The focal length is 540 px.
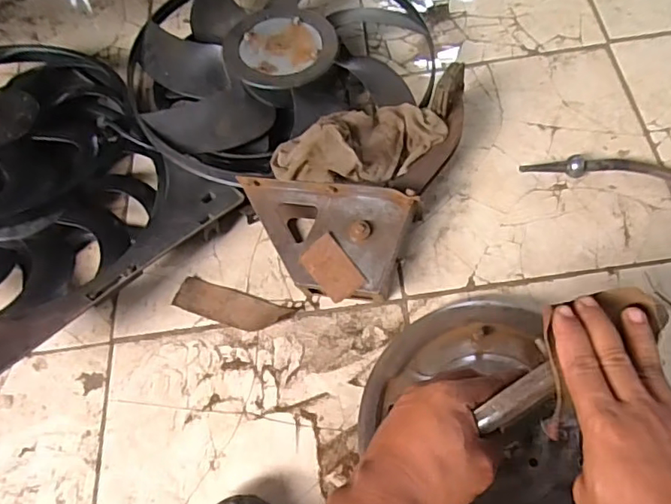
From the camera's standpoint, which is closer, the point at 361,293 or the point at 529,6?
the point at 361,293

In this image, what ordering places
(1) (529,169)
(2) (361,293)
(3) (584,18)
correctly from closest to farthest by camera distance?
(2) (361,293)
(1) (529,169)
(3) (584,18)

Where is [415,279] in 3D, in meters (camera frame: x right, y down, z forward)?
(0.111, 0.038, 0.736)

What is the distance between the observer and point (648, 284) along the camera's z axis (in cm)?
68.1

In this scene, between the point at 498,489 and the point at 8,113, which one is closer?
the point at 498,489

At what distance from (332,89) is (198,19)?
0.777ft

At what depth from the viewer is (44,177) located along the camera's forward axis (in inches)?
30.31

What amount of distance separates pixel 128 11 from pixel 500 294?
0.81 metres

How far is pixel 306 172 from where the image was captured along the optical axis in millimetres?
698

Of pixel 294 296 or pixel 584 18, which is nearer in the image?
pixel 294 296

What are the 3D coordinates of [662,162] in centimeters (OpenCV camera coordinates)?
(47.1, -13.0, 74.6)

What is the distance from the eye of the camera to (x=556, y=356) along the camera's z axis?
34.2 cm

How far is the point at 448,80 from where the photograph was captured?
0.72m

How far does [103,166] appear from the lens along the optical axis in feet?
2.67

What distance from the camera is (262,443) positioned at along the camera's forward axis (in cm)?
67.5

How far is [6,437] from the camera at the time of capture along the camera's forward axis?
0.72 meters

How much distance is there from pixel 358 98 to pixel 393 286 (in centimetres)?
32.2

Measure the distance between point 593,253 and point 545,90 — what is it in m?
0.28

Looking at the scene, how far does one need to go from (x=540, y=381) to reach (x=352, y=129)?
0.48 metres

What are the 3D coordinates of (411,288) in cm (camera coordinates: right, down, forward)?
(10.4, 5.0, 73.2)

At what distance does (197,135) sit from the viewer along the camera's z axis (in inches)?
30.52

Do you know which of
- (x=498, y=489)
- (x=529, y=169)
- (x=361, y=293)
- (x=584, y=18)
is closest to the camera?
(x=498, y=489)

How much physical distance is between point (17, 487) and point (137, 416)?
0.16 meters
